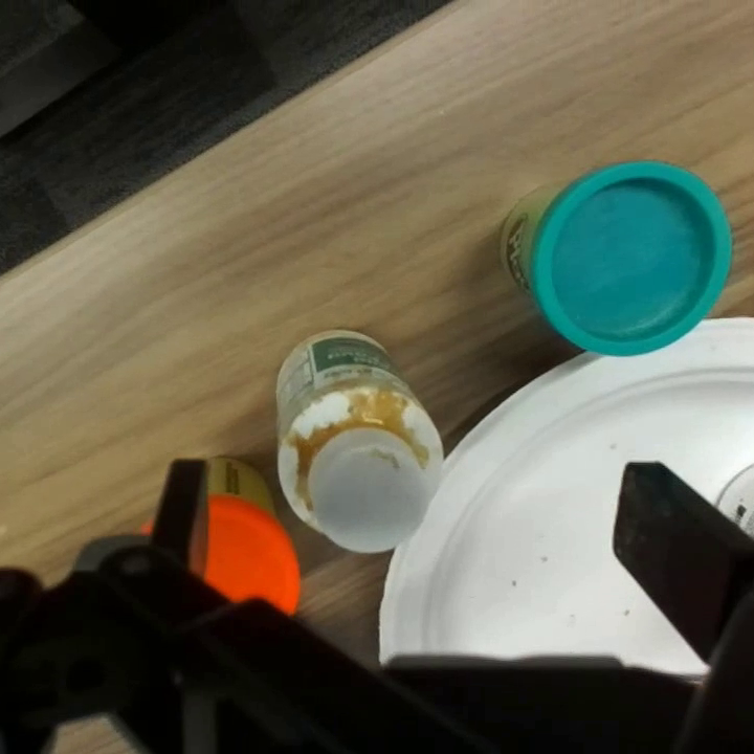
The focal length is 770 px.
narrower than 40 millimeters, the teal-lidded tub? no
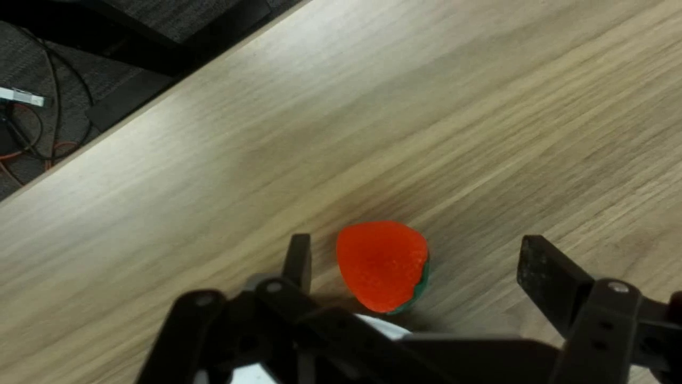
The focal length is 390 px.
narrower than 70 millimeters, the strawberry? yes
